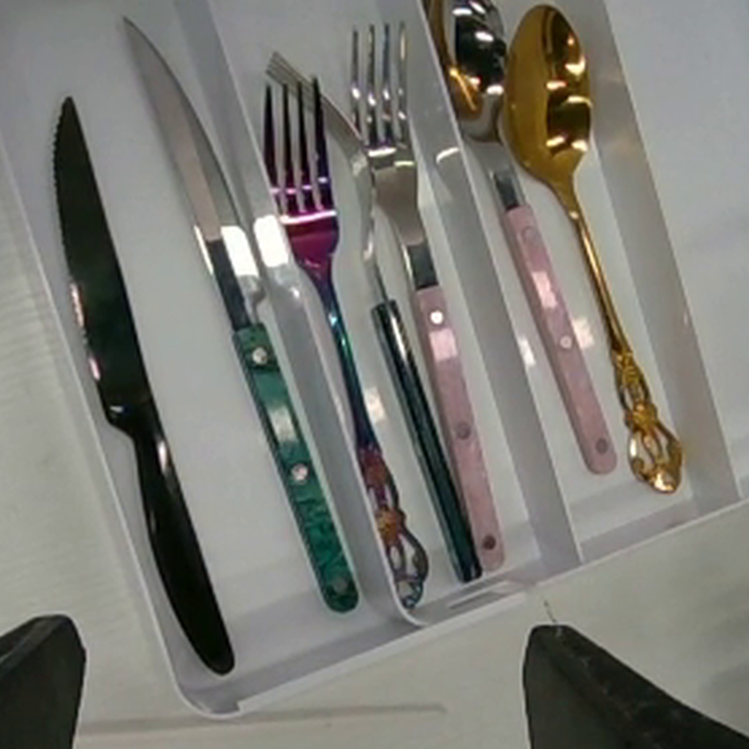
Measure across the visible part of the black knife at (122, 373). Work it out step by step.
True size ≈ 19.5 cm
Edges: (56, 145), (206, 663)
Apparent size = √((206 - 56)² + (663 - 145)²) = 539 px
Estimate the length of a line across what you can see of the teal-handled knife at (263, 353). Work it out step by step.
True size ≈ 21.9 cm
Edges: (158, 52), (352, 606)
Apparent size = √((352 - 158)² + (606 - 52)²) = 587 px
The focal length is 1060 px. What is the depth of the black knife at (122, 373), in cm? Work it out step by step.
Depth = focal length · true size / apparent size = 1060 · 19.5 / 539 = 38.3 cm
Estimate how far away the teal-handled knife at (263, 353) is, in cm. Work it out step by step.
Depth = focal length · true size / apparent size = 1060 · 21.9 / 587 = 39.5 cm
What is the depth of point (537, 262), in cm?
42.6
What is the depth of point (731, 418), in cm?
46.9
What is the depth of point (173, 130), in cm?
38.8
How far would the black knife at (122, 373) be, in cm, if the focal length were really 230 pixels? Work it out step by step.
Depth = focal length · true size / apparent size = 230 · 19.5 / 539 = 8.3 cm
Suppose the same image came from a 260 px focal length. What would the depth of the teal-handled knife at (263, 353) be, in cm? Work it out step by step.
Depth = focal length · true size / apparent size = 260 · 21.9 / 587 = 9.7 cm
